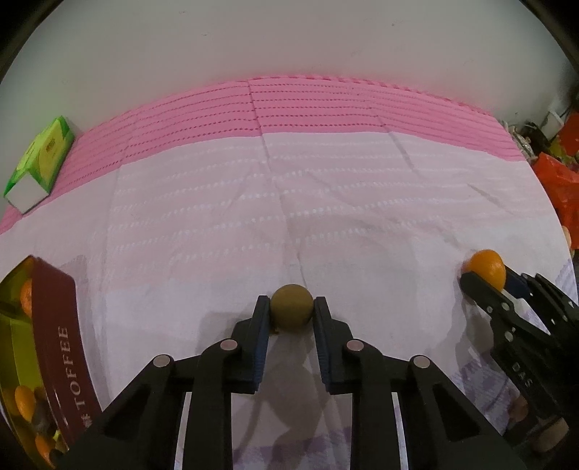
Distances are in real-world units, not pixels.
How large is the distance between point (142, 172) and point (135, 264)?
9.5 cm

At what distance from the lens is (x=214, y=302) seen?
0.416 feet

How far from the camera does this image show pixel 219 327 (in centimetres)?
12.1

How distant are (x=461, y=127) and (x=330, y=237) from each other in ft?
1.188

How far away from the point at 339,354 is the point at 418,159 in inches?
8.62

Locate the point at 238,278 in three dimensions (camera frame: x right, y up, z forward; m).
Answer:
(-0.032, -0.021, 0.134)

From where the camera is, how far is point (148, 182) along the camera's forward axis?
0.164m

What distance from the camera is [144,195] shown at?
6.20 inches

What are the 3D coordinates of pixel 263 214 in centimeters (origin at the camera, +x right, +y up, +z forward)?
(-1.9, 2.2, 15.5)

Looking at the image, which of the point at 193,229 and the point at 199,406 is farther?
the point at 193,229

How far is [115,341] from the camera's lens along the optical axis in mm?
106

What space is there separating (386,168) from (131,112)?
34.6 centimetres

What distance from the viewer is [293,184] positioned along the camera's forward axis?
16.9 cm

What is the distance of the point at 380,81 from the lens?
27.7 centimetres

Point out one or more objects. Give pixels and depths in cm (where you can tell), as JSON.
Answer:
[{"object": "green box", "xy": [42, 163]}, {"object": "round tin", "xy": [54, 347]}, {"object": "small round olive-brown fruit", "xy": [291, 307], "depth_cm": 11.0}]

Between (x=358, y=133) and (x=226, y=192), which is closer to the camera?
(x=226, y=192)

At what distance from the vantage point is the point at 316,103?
9.02 inches

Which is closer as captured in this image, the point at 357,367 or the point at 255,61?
the point at 357,367
